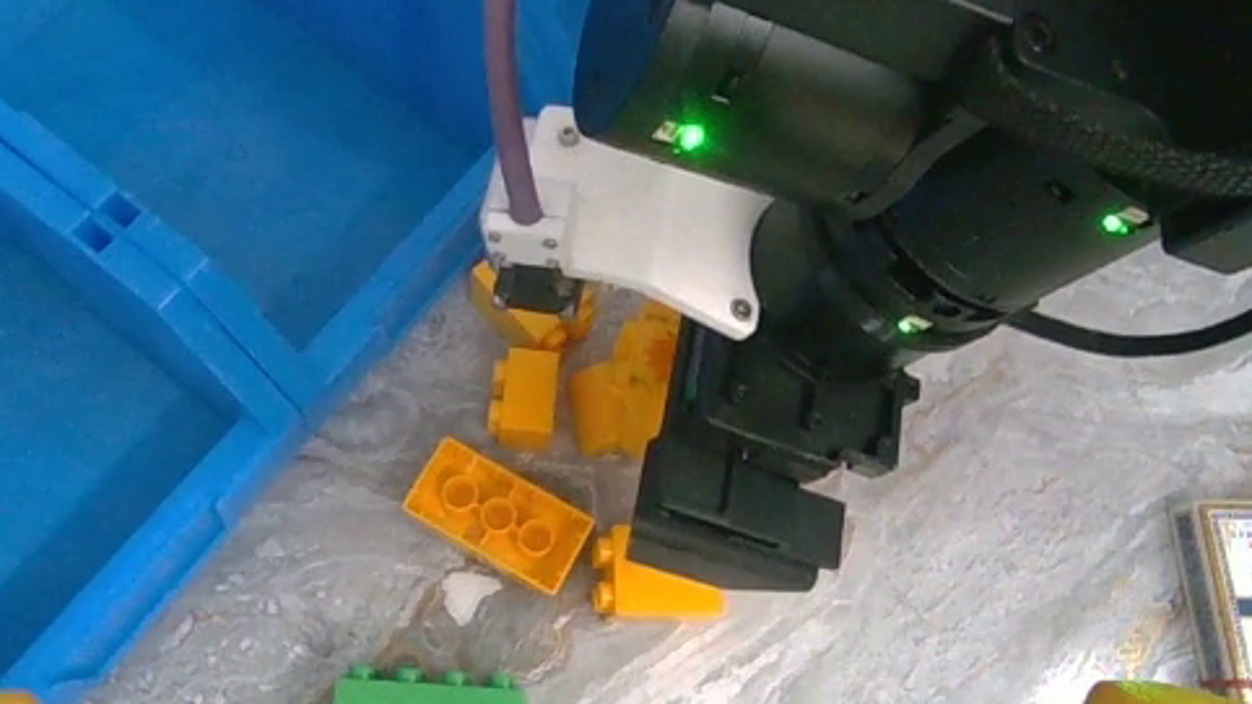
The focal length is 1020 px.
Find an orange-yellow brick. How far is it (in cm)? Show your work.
Pixel: (500, 513)
Opposite edges: (421, 473), (575, 560)
Span in the image = √((575 − 421)² + (560 − 473)²) = 177 px
Physical span ≈ 6.5 cm
Depth = focal length × physical span ÷ span in the image = 1020 × 6.5 ÷ 177 = 37.5 cm
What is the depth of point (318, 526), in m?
0.39
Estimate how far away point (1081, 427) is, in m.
0.43
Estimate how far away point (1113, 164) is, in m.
0.17
